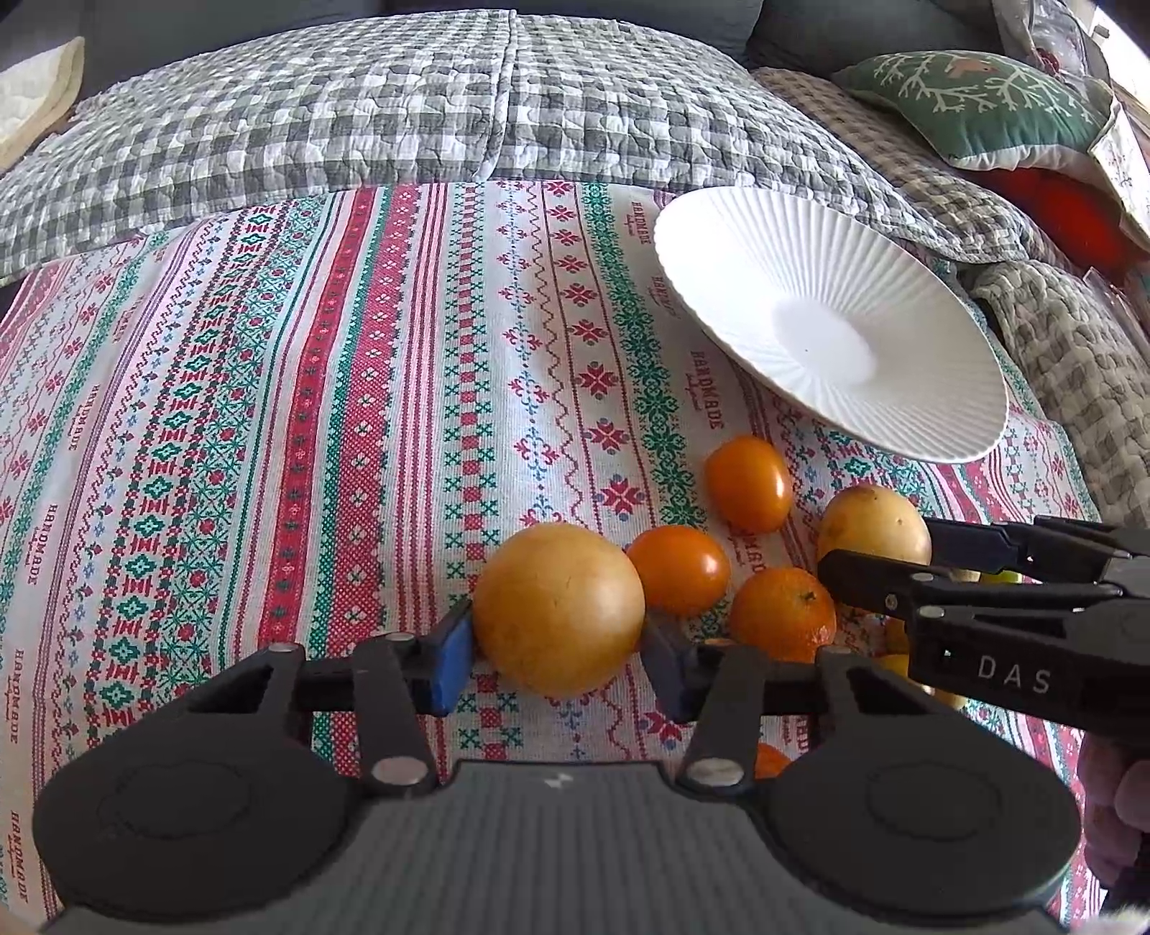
1. I'd like to know the width of the smooth yellow fruit at [557, 602]. (Unit: millimeters)
Around 44mm across.
